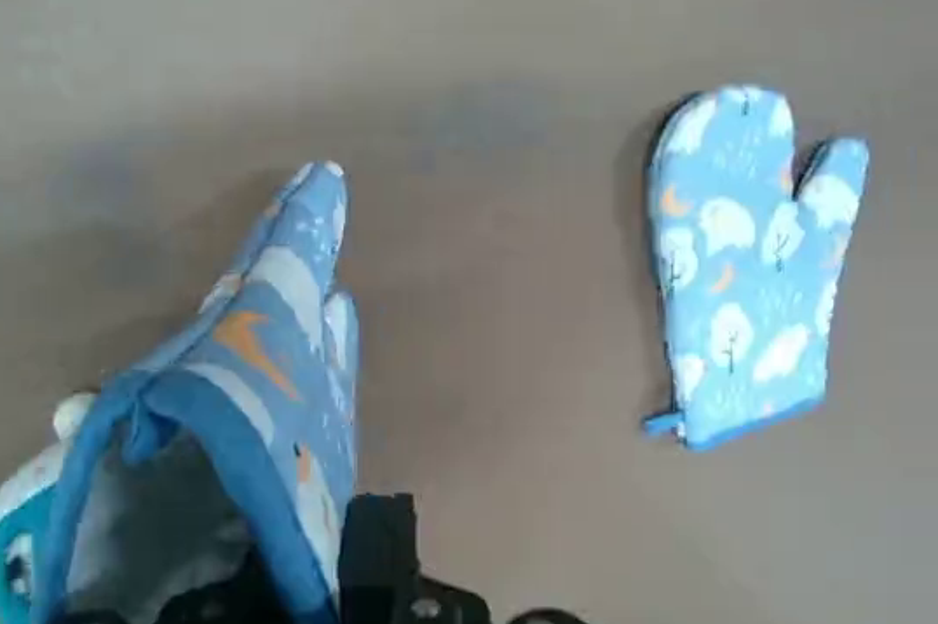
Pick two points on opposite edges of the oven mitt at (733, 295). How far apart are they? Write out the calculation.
Physical size ≈ 25.9 cm
Opposite edges: (705, 449), (772, 93)
Apparent size = √((772 - 705)² + (449 - 93)²) = 362 px
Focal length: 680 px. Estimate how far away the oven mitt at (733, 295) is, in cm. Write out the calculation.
Distance from the camera = focal length × physical size / apparent size = 680 × 25.9 / 362 = 48.7 cm
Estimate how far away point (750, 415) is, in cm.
51.5
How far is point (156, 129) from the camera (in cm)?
35.7
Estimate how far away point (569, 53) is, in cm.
40.2
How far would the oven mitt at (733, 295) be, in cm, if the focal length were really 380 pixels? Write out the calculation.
Distance from the camera = focal length × physical size / apparent size = 380 × 25.9 / 362 = 27.2 cm
